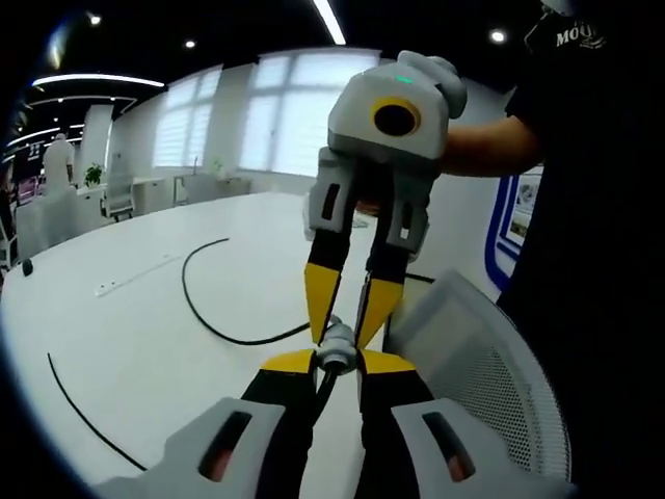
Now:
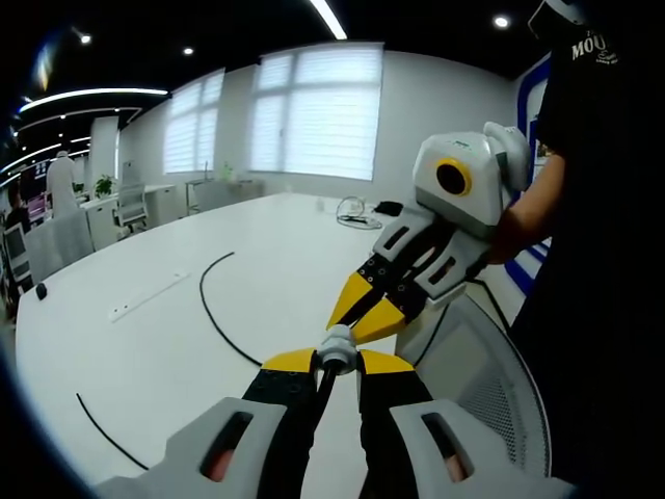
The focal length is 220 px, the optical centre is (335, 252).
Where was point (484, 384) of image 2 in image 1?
[477, 351]
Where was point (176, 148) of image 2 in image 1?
[167, 141]
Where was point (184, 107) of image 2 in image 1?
[179, 101]
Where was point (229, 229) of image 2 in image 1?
[217, 219]
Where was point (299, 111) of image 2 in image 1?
[292, 112]
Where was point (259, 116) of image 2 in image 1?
[252, 115]
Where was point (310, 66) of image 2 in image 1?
[306, 68]
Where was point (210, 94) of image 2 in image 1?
[206, 89]
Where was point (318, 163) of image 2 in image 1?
[307, 165]
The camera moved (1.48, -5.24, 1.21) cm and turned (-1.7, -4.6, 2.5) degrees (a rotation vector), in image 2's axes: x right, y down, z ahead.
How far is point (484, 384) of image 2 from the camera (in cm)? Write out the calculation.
Same point in image 1: (477, 351)
Lens distortion: too large to triangulate
Depth: about 18.7 cm
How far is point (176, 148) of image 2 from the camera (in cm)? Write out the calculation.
Same point in image 1: (167, 141)
Lens distortion: too large to triangulate
Depth: about 314.7 cm
